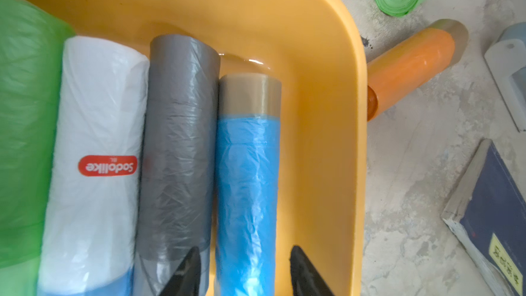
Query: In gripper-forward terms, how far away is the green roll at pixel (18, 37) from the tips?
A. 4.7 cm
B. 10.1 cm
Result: A. 4.7 cm
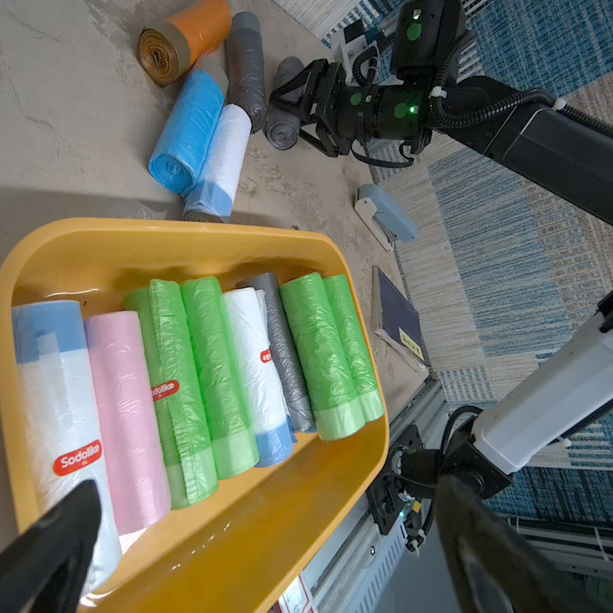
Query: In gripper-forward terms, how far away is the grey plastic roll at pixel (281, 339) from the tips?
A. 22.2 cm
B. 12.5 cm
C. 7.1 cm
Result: A. 22.2 cm
